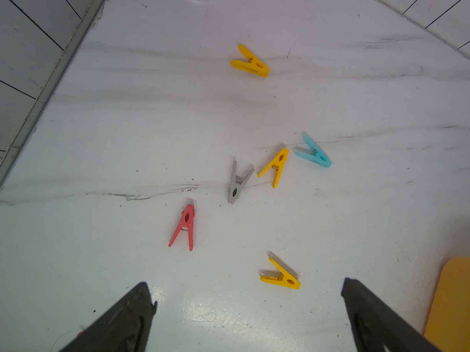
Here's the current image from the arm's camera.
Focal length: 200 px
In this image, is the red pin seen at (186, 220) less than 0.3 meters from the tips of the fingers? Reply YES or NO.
YES

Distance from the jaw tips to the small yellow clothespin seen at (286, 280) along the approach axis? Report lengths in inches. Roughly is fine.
Approx. 5 inches.

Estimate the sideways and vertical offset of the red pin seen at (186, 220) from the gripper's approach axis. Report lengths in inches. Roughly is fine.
You'd move 3 inches left and 3 inches down.

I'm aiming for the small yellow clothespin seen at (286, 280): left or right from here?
The answer is right.

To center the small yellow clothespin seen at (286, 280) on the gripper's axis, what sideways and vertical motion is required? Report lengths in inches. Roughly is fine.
Shift 3 inches right and 6 inches down.

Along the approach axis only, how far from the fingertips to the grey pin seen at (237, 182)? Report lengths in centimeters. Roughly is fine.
Something like 18 centimeters.

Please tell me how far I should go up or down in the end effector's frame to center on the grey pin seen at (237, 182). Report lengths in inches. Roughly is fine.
It's 2 inches down in the gripper's frame.

